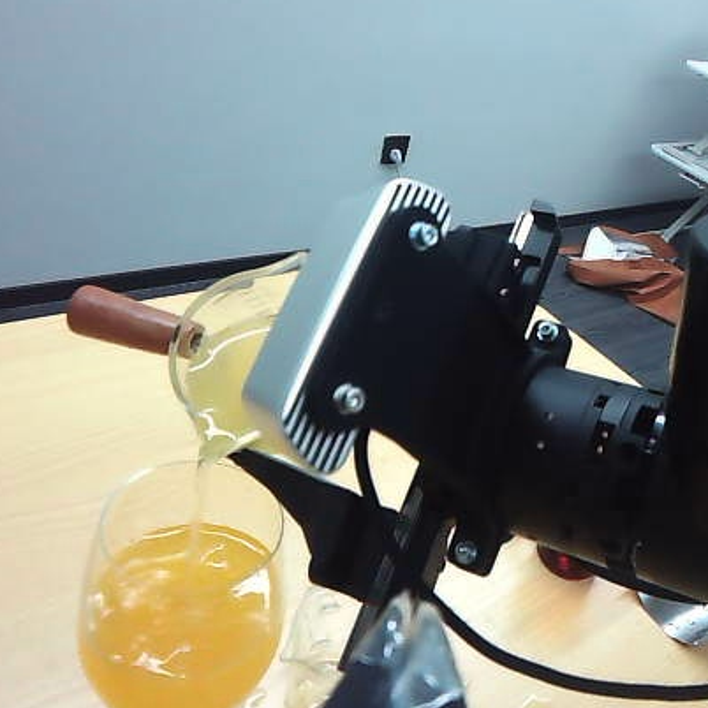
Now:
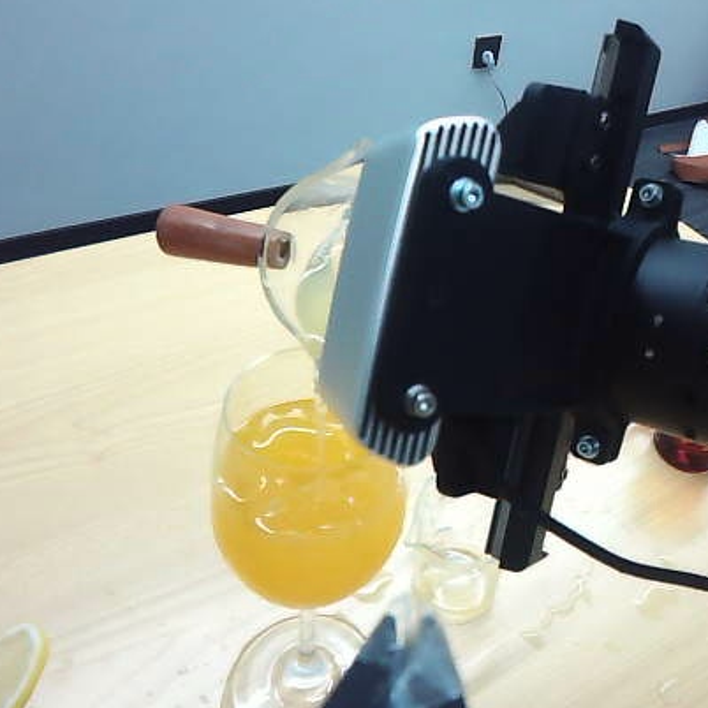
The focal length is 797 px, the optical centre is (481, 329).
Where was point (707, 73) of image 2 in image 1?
[601, 183]
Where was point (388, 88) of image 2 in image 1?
[295, 177]
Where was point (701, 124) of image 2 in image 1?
[595, 230]
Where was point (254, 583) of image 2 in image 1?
[118, 707]
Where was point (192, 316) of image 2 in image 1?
[72, 408]
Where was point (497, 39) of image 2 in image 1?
[406, 139]
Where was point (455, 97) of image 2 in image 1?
[361, 190]
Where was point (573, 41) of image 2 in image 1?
[478, 146]
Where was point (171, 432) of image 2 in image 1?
[38, 533]
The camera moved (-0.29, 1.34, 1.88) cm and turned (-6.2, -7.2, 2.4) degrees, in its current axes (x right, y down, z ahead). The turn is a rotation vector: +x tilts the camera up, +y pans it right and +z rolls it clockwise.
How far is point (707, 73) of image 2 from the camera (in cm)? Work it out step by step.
Same point in image 1: (601, 183)
Lens distortion: small
Corrected for the turn = (601, 183) rotated by (6.2, 7.2, -2.4) degrees = (702, 79)
Shift in y = 79 − 73 = 6 px, too small to triangulate
Estimated depth ≈ 302.2 cm
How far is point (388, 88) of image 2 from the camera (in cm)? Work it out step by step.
Same point in image 1: (295, 177)
Lens distortion: small
Corrected for the turn = (295, 177) rotated by (6.2, 7.2, -2.4) degrees = (387, 96)
Shift in y = 96 − 88 = 8 px, too small to triangulate
Estimated depth ≈ 222.6 cm
